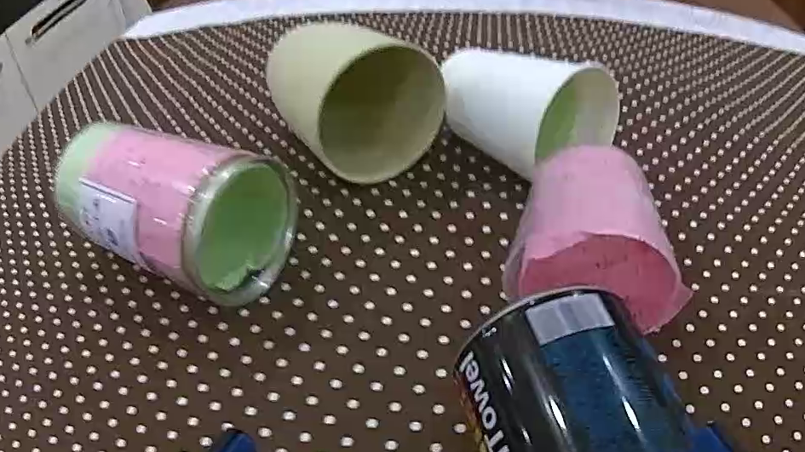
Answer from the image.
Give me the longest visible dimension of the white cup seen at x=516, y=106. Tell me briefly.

I'd say 3.8 in.

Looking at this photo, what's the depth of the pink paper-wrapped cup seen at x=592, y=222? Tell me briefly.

Close to 7.4 in.

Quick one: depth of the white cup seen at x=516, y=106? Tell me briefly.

9.7 in or so.

